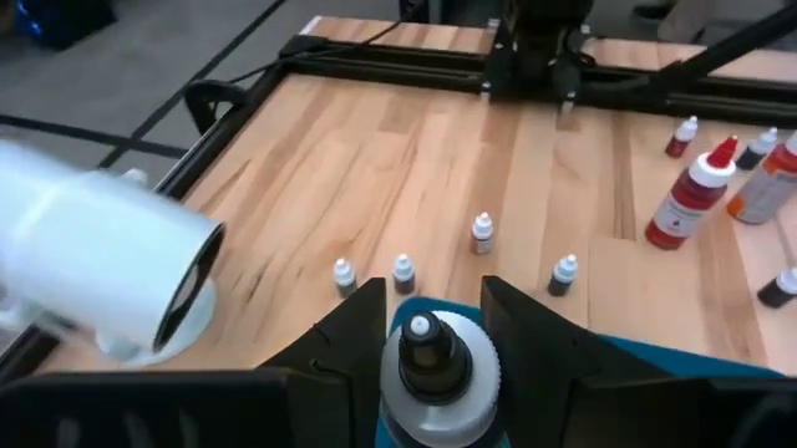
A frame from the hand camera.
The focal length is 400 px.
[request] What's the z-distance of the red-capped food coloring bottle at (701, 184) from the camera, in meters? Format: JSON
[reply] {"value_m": 0.326}
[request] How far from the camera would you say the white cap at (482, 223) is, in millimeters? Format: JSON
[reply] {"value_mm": 370}
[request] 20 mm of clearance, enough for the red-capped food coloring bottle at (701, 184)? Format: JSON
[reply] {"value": false}
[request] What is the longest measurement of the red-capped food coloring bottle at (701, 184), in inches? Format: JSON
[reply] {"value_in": 4.5}
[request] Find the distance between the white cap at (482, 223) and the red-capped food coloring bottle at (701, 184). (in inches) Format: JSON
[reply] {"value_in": 7.1}
